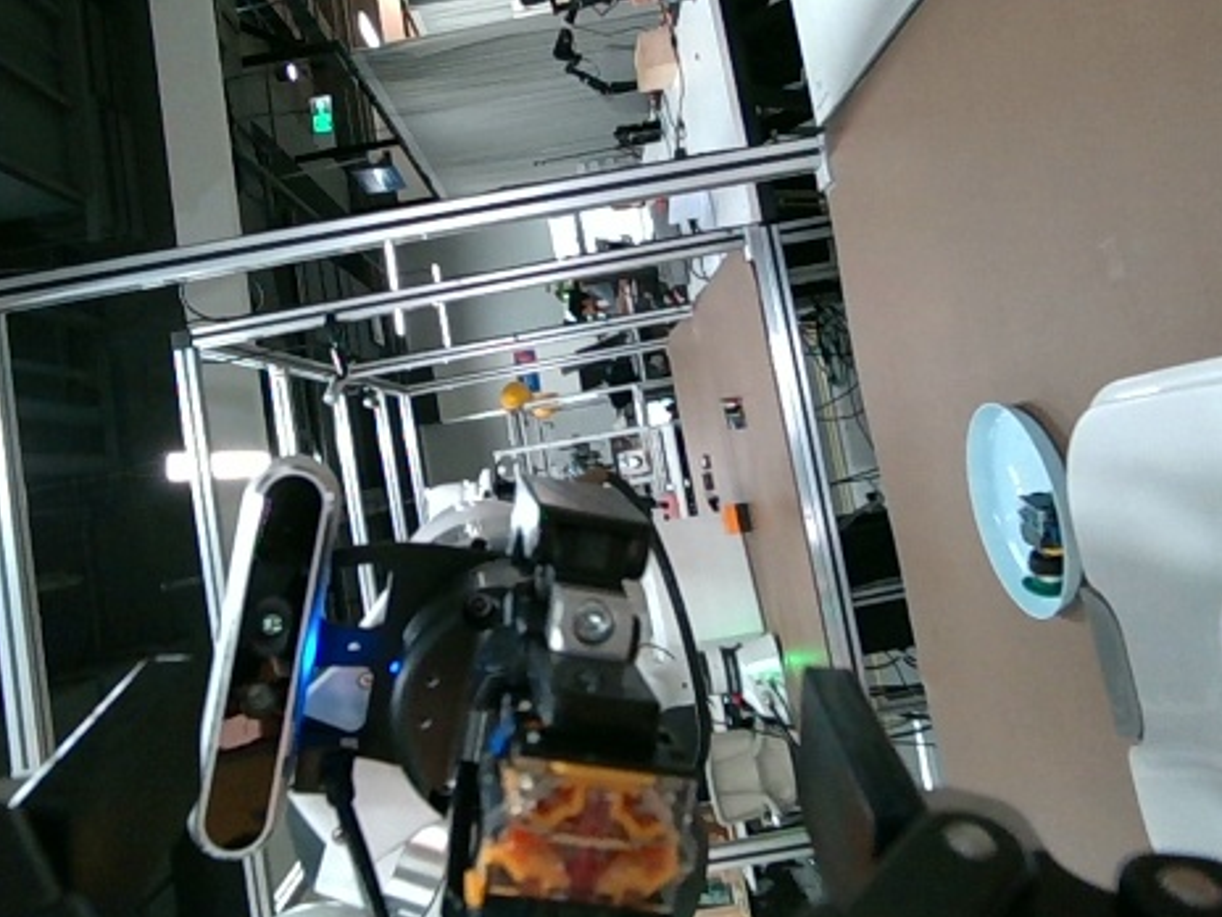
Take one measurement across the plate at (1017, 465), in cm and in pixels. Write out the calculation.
Actual size ≈ 17.9 cm
Edge pixels: (1005, 406), (1039, 617)
Size in the image = √((1039 - 1005)² + (617 - 406)²) = 214 px
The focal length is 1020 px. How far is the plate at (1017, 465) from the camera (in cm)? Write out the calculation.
Distance from the camera = focal length × actual size / size in the image = 1020 × 17.9 / 214 = 85.3 cm
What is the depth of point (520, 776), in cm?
18.9
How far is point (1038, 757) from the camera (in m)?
0.971
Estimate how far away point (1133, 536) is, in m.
0.401
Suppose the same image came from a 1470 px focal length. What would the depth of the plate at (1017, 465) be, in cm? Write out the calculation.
Distance from the camera = focal length × actual size / size in the image = 1470 × 17.9 / 214 = 123.0 cm
